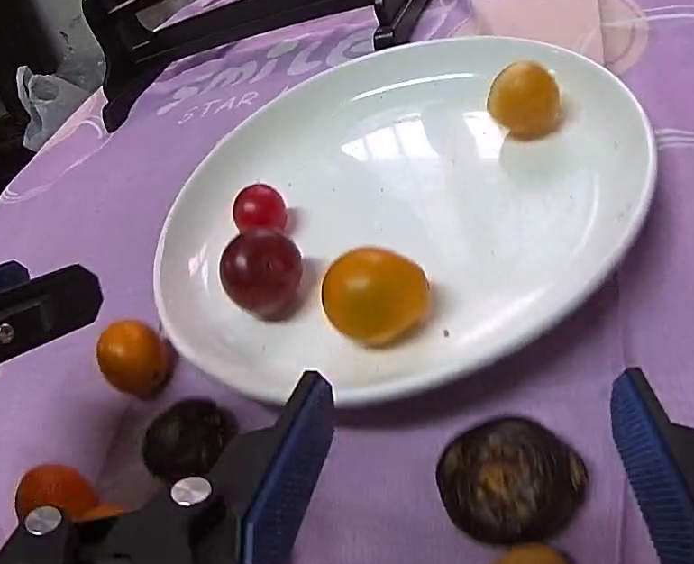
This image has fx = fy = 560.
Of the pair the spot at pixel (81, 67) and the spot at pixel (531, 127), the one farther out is the spot at pixel (81, 67).
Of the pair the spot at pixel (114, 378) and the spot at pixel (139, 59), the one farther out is the spot at pixel (139, 59).
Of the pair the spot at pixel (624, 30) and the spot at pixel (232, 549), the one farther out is the spot at pixel (624, 30).
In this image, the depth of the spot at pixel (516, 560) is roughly 5.5 in.
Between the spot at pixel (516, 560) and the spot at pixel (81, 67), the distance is 68.4 in.
